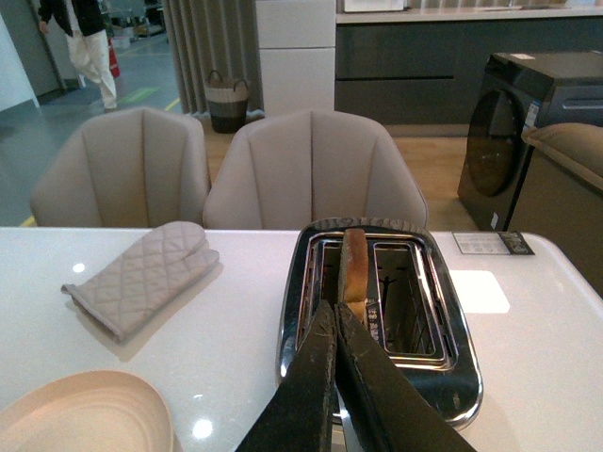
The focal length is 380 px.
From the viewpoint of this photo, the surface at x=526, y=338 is 21 inches away.
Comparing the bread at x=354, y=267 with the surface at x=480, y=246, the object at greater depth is the surface at x=480, y=246.
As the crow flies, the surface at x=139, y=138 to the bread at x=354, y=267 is 33 inches.
